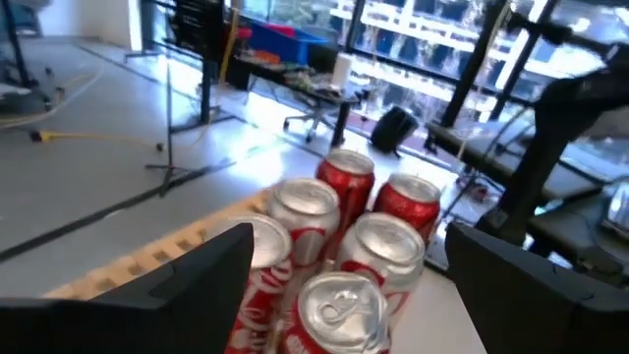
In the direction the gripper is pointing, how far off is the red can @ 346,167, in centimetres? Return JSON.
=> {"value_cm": 21.1}
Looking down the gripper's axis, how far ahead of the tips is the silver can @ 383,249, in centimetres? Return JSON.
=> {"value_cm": 9.9}
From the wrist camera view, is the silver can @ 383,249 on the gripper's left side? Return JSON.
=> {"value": false}
